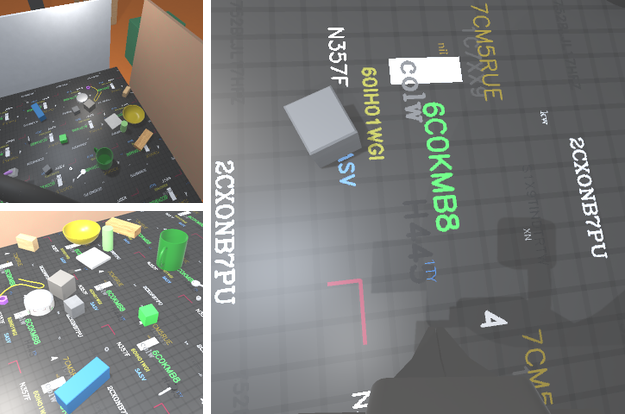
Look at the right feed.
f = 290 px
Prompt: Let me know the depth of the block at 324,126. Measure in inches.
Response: Roughly 7.0 in.

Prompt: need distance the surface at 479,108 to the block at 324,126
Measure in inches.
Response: 4.6 in

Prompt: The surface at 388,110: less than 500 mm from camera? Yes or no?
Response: Yes

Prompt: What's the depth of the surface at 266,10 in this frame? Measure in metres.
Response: The camera is 0.219 m from the surface at 266,10.

